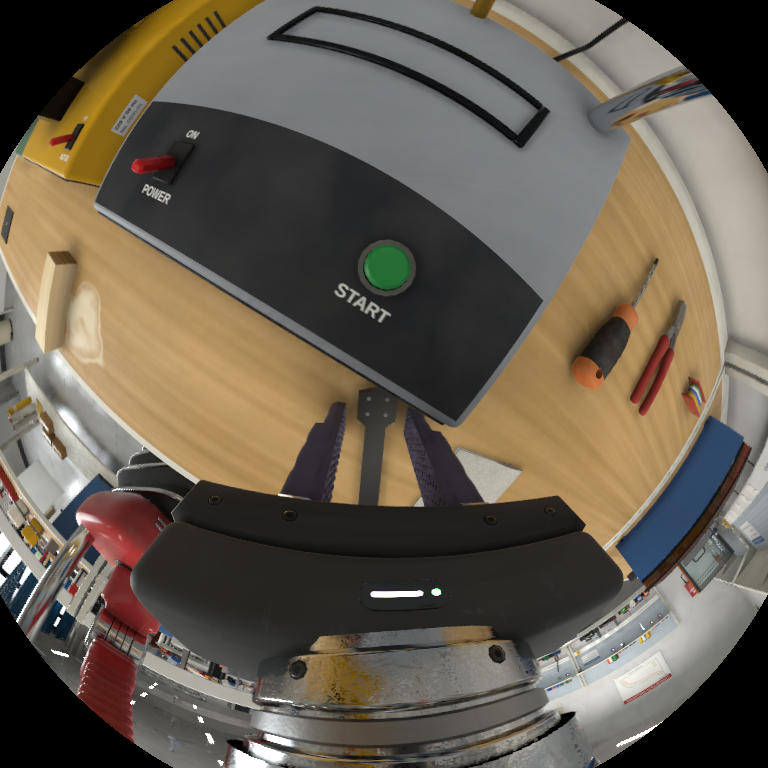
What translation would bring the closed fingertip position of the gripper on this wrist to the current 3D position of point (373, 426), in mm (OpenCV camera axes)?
(-1, 6, 0)

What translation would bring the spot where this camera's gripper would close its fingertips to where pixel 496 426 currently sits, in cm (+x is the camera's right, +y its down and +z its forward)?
(10.8, 1.1, 1.5)

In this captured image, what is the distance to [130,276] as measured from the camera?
5.85 inches

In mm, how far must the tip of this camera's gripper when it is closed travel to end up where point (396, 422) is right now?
18

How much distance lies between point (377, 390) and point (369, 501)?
0.114 m

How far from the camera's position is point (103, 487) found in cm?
93.3

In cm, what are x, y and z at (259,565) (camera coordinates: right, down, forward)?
(-2.7, 4.0, 4.4)

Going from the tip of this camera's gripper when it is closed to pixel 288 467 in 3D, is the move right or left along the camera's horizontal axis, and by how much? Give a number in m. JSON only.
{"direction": "left", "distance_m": 0.081}

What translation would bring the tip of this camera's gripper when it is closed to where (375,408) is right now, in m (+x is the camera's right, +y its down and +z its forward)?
(0.000, -0.009, -0.006)

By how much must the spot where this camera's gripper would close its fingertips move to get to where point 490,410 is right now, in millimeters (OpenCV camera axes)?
(99, -5, 9)

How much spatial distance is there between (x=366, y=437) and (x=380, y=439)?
0.45 inches

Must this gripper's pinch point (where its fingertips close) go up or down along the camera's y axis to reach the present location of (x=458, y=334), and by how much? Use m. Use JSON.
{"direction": "up", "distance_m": 0.051}

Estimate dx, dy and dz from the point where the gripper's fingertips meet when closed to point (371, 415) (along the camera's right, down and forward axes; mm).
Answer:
(-3, -3, -4)

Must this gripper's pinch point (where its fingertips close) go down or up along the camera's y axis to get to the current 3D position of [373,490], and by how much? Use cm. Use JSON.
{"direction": "down", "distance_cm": 7.0}

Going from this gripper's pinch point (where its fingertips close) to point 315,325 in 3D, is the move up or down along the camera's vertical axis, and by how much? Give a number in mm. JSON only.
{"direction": "up", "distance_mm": 54}

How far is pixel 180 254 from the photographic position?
95mm

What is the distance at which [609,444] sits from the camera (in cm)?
24.9

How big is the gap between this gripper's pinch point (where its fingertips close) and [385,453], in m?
0.037

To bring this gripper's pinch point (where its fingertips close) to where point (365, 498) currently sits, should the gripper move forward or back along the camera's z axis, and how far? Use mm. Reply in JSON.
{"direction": "forward", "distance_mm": 27}
